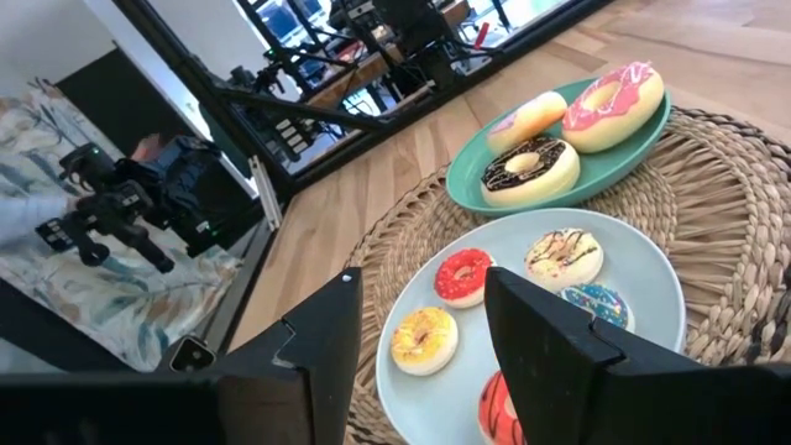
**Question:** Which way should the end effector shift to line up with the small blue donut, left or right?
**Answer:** Right.

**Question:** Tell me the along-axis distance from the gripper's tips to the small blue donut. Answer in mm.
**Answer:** 100 millimetres.

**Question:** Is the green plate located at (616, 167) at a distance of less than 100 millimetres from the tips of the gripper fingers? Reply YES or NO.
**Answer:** NO.

